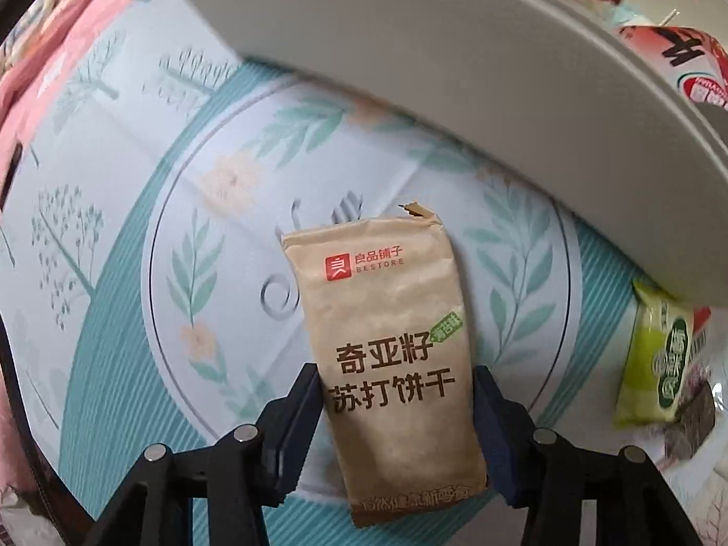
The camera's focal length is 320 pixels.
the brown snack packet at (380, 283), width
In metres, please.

About 0.054 m

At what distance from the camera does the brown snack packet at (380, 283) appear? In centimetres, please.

About 11.3 cm

